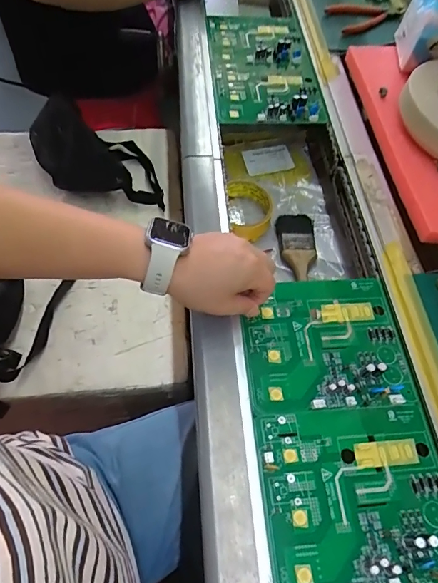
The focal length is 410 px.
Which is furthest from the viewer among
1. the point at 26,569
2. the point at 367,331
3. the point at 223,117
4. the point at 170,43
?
the point at 170,43

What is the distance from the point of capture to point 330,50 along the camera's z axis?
0.656 m

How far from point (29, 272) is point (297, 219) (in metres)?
0.366

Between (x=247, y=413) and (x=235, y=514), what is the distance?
80mm

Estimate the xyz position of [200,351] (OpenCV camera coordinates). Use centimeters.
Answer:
(-1.8, 5.7, 38.8)

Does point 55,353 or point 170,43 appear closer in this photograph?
point 55,353

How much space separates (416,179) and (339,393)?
0.270m

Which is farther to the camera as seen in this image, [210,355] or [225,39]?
[225,39]

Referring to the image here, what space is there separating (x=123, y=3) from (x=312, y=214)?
1.454 ft

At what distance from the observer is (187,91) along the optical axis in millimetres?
590

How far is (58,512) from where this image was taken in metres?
0.278

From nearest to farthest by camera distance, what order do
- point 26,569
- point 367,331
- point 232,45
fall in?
point 26,569
point 367,331
point 232,45

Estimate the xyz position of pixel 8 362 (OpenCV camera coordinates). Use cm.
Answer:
(-30.0, 10.1, 57.9)

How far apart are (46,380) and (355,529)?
45.4 cm

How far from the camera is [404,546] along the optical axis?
324mm

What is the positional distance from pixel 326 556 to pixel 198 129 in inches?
19.26

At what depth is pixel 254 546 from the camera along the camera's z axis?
0.309 metres

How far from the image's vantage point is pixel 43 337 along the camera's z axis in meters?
0.627

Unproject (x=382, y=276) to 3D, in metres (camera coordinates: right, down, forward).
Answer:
(0.181, -0.016, 0.451)

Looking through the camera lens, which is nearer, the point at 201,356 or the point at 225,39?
the point at 201,356

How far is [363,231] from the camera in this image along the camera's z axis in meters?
0.486

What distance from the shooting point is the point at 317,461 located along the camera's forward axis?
1.158ft

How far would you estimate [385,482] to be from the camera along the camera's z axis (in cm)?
34.7
